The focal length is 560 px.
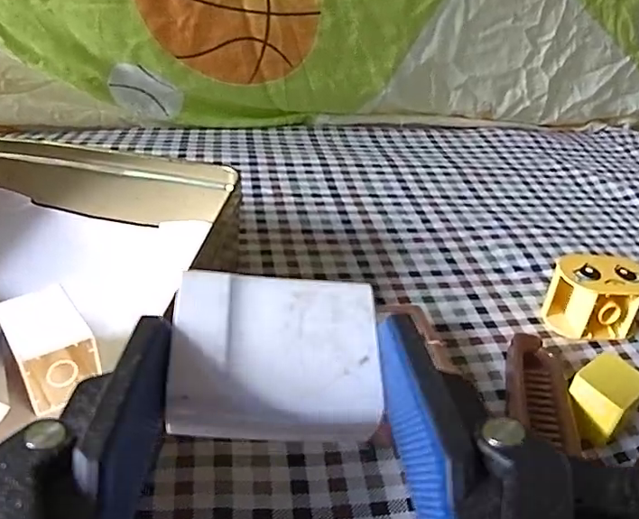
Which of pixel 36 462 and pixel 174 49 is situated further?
pixel 174 49

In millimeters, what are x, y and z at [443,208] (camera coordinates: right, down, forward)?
(88, -35, 385)

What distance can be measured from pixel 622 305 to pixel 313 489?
0.614ft

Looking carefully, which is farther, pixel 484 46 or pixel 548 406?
pixel 484 46

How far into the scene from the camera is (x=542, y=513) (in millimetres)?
63

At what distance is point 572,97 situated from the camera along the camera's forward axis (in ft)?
1.72

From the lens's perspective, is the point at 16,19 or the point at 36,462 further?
the point at 16,19

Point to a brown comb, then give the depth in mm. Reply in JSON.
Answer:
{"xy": [539, 389], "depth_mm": 221}

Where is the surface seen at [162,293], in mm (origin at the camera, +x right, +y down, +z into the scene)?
(-77, 18, 264)

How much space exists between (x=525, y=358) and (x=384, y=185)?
0.20 m

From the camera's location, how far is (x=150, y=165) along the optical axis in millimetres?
295

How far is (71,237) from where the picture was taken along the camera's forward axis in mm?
293

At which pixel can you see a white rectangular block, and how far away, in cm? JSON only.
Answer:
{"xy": [277, 357], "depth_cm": 11.5}

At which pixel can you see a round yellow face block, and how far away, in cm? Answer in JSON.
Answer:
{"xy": [597, 294], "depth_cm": 25.4}

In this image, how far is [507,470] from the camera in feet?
0.24

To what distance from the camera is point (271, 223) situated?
0.34 meters

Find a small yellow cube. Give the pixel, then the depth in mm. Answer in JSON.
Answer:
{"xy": [606, 393], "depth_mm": 201}

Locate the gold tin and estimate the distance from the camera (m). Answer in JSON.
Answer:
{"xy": [110, 162], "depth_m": 0.297}

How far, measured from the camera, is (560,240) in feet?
1.16

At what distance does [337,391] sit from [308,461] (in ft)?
0.32

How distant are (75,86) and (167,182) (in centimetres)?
19.2

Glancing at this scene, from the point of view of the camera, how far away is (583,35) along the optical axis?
48.8 centimetres

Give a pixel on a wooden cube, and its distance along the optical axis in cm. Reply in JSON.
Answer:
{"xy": [51, 344], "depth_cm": 18.2}
